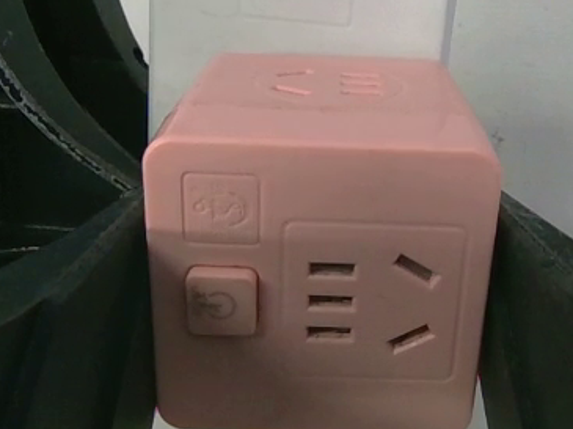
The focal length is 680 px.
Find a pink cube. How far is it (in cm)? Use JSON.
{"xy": [321, 164], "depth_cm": 10.7}
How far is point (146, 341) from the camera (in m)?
0.12
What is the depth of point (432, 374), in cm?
11.4
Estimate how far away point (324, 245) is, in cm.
10.9
